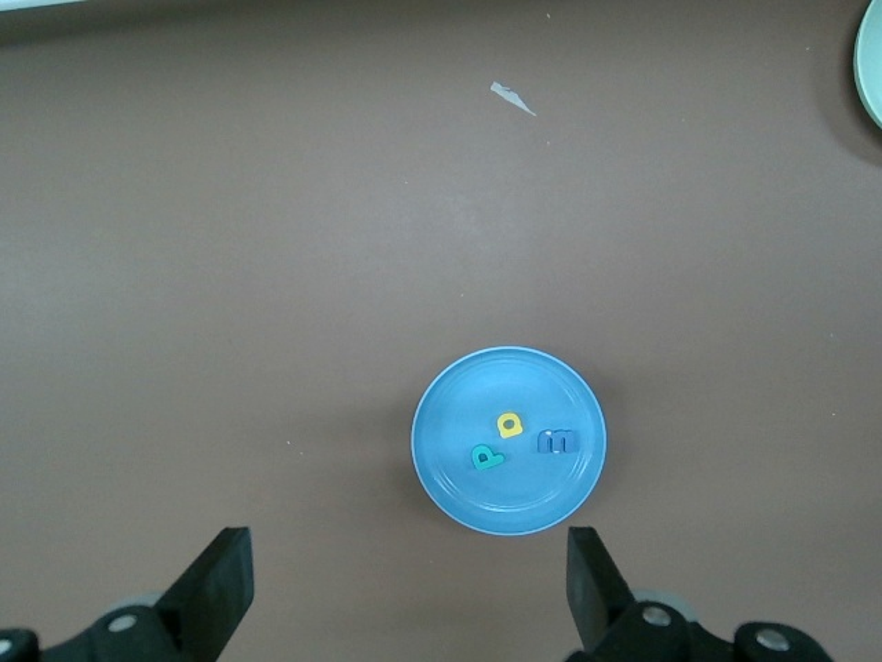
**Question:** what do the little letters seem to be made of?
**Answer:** they look like they're made of foam or plastic.

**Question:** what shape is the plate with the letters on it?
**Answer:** round, like a circle

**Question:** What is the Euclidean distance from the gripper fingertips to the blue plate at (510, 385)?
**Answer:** 40.0 centimeters

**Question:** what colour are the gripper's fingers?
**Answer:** black

